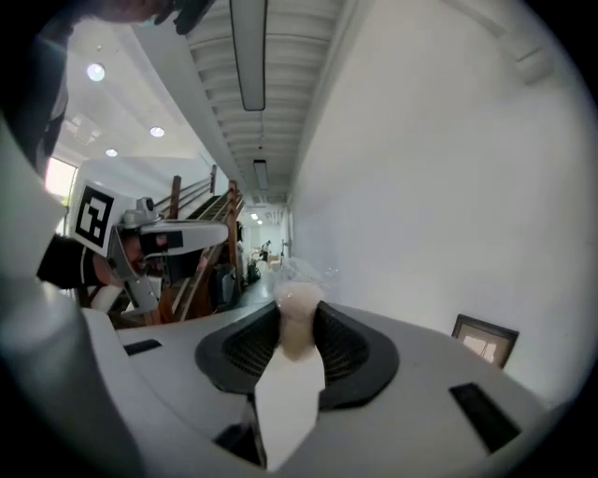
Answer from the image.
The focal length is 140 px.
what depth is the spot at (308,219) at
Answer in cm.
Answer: approximately 164.0 centimeters
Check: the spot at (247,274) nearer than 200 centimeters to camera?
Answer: no
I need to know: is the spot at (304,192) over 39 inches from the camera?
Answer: yes
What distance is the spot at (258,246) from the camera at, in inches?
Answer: approximately 185.1 inches
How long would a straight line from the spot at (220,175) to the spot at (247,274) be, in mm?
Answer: approximately 3867 millimeters
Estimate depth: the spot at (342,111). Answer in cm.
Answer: approximately 63.3 centimeters
